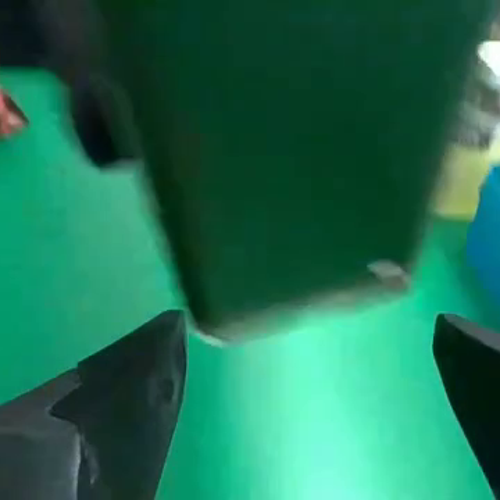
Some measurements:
Prompt: how do i move the hand so it points straight at the jar at (295, 153), left/right and up/down
Response: 0.8 cm left / 4.7 cm up

Prompt: How far off is the jar at (295, 153) from whoever took this picture?
Response: roughly 5.9 cm

